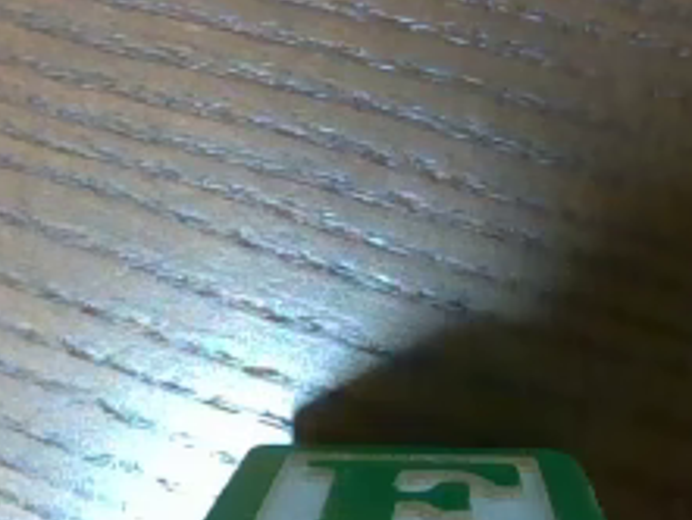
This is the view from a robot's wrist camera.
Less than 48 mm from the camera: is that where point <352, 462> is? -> no
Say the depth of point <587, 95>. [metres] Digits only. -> 0.090
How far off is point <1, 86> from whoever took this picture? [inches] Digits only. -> 4.1
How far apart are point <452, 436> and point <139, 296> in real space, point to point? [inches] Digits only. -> 1.3
